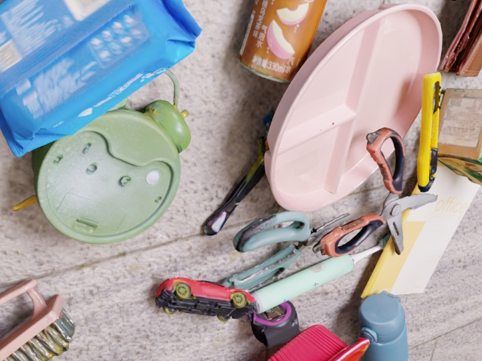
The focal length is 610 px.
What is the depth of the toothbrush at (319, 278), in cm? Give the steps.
Edges: (255, 303), (384, 244)
Physical size across the view ≈ 17.4 cm
Size in the image = √((384 - 255)² + (303 - 244)²) = 142 px
Distance = focal length × physical size / size in the image = 610 × 17.4 / 142 = 74.7 cm
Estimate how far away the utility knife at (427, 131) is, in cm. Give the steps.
Edges: (434, 72), (424, 192)
Physical size across the view ≈ 13.0 cm
Size in the image = √((434 - 424)² + (192 - 72)²) = 120 px
Distance = focal length × physical size / size in the image = 610 × 13.0 / 120 = 66.1 cm
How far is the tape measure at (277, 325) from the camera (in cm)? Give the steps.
Edges: (252, 332), (297, 317)
Physical size across the view ≈ 5.6 cm
Size in the image = √((297 - 252)² + (332 - 317)²) = 47 px
Distance = focal length × physical size / size in the image = 610 × 5.6 / 47 = 72.7 cm
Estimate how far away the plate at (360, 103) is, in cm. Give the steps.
Edges: (428, 8), (274, 199)
Physical size across the view ≈ 24.0 cm
Size in the image = √((428 - 274)² + (199 - 8)²) = 245 px
Distance = focal length × physical size / size in the image = 610 × 24.0 / 245 = 59.8 cm
